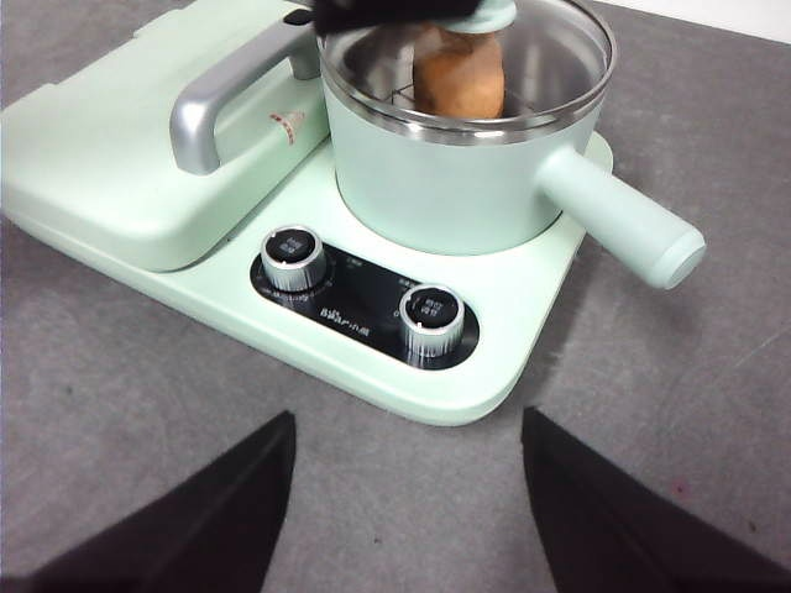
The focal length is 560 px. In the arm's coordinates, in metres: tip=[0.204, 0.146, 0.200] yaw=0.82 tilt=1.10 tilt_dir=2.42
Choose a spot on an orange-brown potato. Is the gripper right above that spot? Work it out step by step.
Orange-brown potato: at (460, 77)
Going straight down, the gripper lands: below the picture
Error right in the picture ≈ 0.027 m
Error up in the picture ≈ 0.230 m
Picture right, in the arm's axes = (cos(yaw), sin(yaw)) = (cos(0.82), sin(0.82)) = (0.682, 0.731)
Picture up, in the arm's axes = (-sin(yaw), cos(yaw)) = (-0.731, 0.682)
Move = error right * picture right + error up * picture up = 0.027 * (0.682, 0.731) + 0.230 * (-0.731, 0.682) = (-0.150, 0.177) m
Goal = tip + move = (0.204, 0.146) + (-0.150, 0.177) = (0.054, 0.323) m
Distance to move = sqrt((-0.150)^2 + 0.177^2) = 0.232 m
Lined up (within 0.02 m)? 0.232 >= 0.02, so no
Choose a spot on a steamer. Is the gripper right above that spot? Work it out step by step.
Steamer: at (445, 173)
Going straight down, the gripper lands: below the picture
Error right in the picture ≈ 0.017 m
Error up in the picture ≈ 0.173 m
Picture right, in the arm's axes = (cos(yaw), sin(yaw)) = (cos(0.82), sin(0.82)) = (0.682, 0.731)
Picture up, in the arm's axes = (-sin(yaw), cos(yaw)) = (-0.731, 0.682)
Move = error right * picture right + error up * picture up = 0.017 * (0.682, 0.731) + 0.173 * (-0.731, 0.682) = (-0.115, 0.130) m
Goal = tip + move = (0.204, 0.146) + (-0.115, 0.130) = (0.089, 0.276) m
Distance to move = sqrt((-0.115)^2 + 0.130^2) = 0.174 m
Lined up (within 0.02 m)? 0.174 >= 0.02, so no
